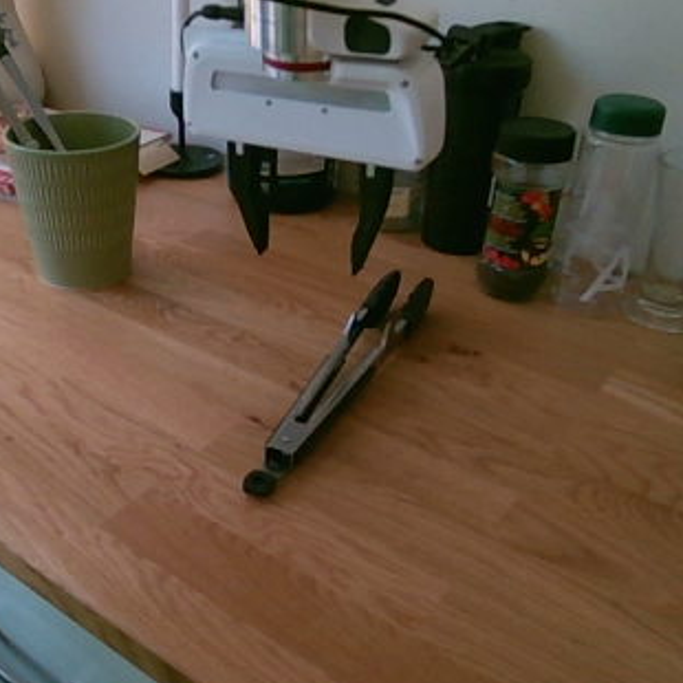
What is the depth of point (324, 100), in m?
0.606
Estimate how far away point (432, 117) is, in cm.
57.7
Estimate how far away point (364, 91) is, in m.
0.588
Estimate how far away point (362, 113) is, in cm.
59.4
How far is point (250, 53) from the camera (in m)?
0.617
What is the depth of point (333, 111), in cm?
60.4
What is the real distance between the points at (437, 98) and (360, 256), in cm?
13.3
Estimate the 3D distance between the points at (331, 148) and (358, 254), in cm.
8.6
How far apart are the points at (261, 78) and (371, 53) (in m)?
0.098
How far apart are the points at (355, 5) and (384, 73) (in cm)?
4.6
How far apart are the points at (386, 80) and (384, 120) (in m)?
0.028
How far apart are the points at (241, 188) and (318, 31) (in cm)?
15.7
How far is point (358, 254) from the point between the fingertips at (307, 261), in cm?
5.4
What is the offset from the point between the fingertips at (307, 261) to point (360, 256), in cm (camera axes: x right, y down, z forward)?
3.7, 0.1, -4.1
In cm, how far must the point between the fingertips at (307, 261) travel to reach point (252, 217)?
5.7
